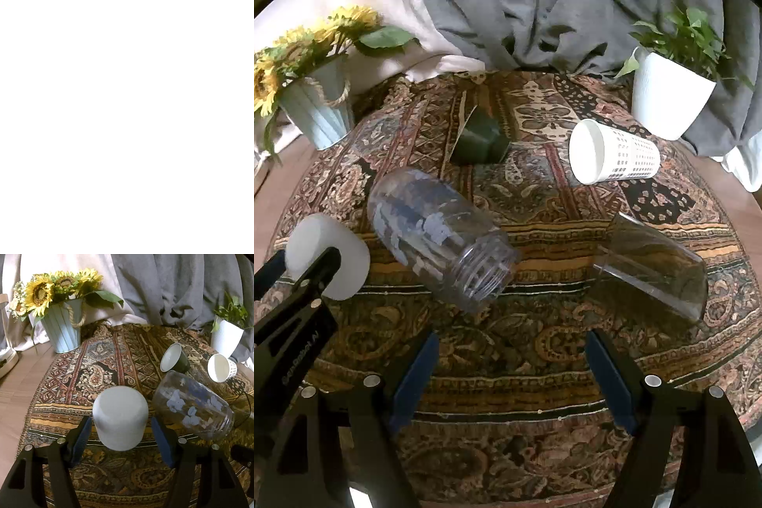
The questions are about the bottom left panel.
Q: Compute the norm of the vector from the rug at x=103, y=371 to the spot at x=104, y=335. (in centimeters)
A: ~22.6 cm
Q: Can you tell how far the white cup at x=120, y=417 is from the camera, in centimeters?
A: It's 10.7 cm away.
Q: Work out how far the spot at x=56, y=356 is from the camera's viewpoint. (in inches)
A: Around 12.7 in.
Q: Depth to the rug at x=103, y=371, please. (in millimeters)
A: 268 mm, roughly.
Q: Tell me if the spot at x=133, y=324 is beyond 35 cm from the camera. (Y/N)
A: Y
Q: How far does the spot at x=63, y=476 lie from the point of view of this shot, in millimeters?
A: Approximately 40 mm.
